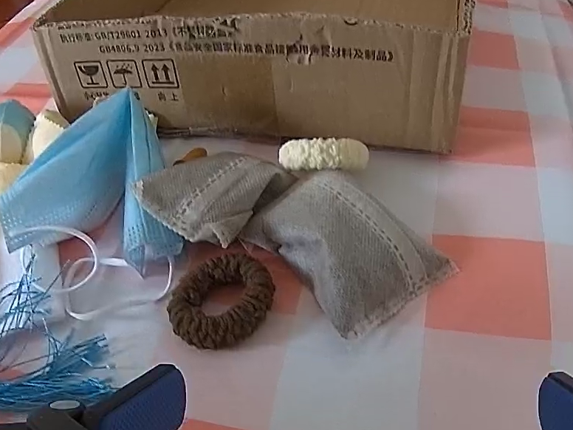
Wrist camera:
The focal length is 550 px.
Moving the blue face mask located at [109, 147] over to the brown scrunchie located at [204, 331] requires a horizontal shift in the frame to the right.
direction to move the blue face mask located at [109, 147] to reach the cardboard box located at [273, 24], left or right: right
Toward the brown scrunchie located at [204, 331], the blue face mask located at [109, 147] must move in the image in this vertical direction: down.
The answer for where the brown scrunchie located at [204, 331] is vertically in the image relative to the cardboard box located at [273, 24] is down.
